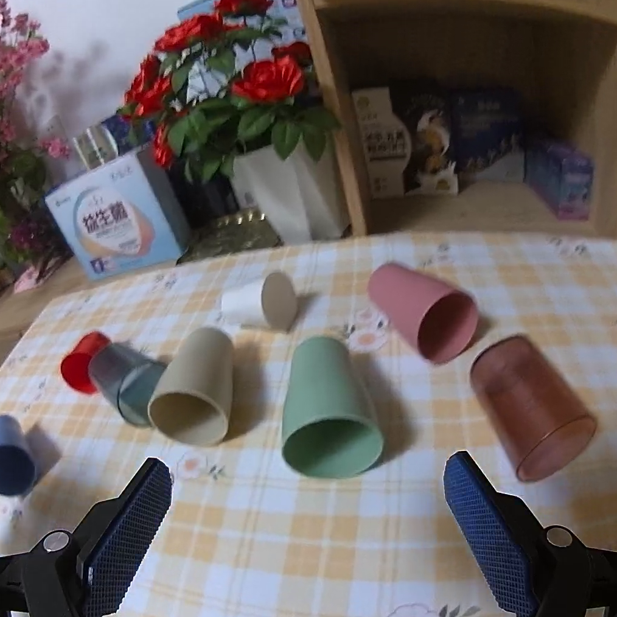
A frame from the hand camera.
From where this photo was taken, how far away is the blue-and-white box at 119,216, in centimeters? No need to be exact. 64
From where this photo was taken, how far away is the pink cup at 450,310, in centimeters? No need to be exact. 34
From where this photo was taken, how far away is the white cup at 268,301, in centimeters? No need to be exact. 39
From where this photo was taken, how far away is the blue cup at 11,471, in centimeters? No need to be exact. 35
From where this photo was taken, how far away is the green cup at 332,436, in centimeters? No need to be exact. 30
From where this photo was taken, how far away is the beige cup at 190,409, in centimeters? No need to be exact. 35
